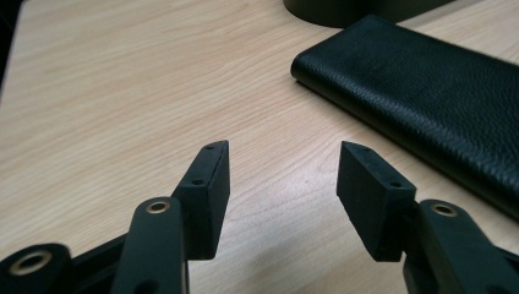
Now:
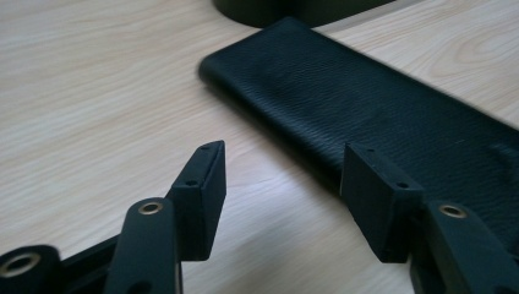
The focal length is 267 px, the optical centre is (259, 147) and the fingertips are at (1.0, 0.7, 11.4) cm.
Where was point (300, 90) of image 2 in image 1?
[400, 79]
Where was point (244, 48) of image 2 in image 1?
[334, 44]
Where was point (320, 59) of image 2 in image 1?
[412, 51]
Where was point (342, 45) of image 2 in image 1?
[430, 38]
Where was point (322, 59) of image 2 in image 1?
[414, 51]
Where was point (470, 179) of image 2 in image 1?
out of view
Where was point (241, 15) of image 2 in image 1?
[319, 16]
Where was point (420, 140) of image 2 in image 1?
out of view
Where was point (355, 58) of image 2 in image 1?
[447, 48]
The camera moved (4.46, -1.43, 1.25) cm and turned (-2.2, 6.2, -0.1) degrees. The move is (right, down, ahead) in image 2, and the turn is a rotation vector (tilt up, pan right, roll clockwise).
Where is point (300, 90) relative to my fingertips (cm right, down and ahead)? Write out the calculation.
Match in image 1: (400, 79)
Lens distortion: small
Corrected for the turn = (400, 79) rotated by (2.2, -6.2, 0.1) degrees = (366, 72)
Parallax in x = 366 - 300 = 66 px
Pixels from centre = 366 - 259 = 107 px
Depth = (focal length * move right - pixels from centre * move ahead) / parallax = (267 * 4.46 - 107 * 1.25) / 66 = (1190.82 - 133.75) / 66 = 1057.07 / 66 = 16.0 cm
Right of the camera = (x - centre x) * depth / focal length = (300 - 259) * 16.0 / 267 = 2.5 cm
Down from the camera = (y - centre y) * depth / focal length = (90 - 147) * 16.0 / 267 = -3.4 cm
From the fingertips = (right, down, depth) - fingertips = (2.5, -3.4, 16.0) - (1.0, 0.7, 11.4) = (1.5, -4.1, 4.6) cm
Between the fingers? no
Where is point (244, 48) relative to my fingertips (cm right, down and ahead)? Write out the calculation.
Match in image 1: (334, 44)
Lens distortion: small
Corrected for the turn = (334, 44) rotated by (2.2, -6.2, 0.1) degrees = (305, 35)
Parallax in x = 305 - 244 = 61 px
Pixels from centre = 305 - 259 = 46 px
Depth = (focal length * move right - pixels from centre * move ahead) / parallax = (267 * 4.46 - 46 * 1.25) / 61 = (1190.82 - 57.5) / 61 = 1133.32 / 61 = 18.6 cm
Right of the camera = (x - centre x) * depth / focal length = (244 - 259) * 18.6 / 267 = -1.0 cm
Down from the camera = (y - centre y) * depth / focal length = (48 - 147) * 18.6 / 267 = -6.9 cm
From the fingertips = (right, down, depth) - fingertips = (-1.0, -6.9, 18.6) - (1.0, 0.7, 11.4) = (-2.0, -7.6, 7.2) cm
Between the fingers? no
